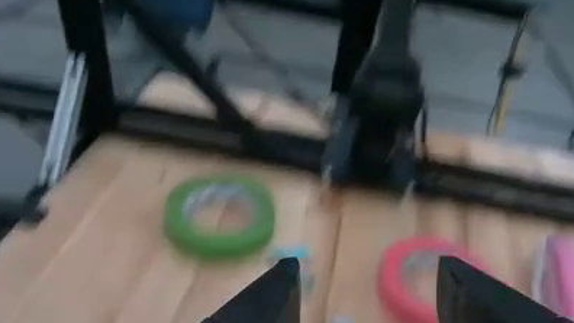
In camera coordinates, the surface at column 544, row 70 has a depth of 315.2cm.
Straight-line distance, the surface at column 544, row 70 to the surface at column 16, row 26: 324.8cm.
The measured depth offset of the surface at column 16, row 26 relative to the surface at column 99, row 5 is 212.1cm.
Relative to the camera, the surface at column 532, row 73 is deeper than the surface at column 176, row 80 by 233.2cm.
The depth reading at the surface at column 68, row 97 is 58.1cm.
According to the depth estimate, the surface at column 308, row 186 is 60.0cm from the camera.
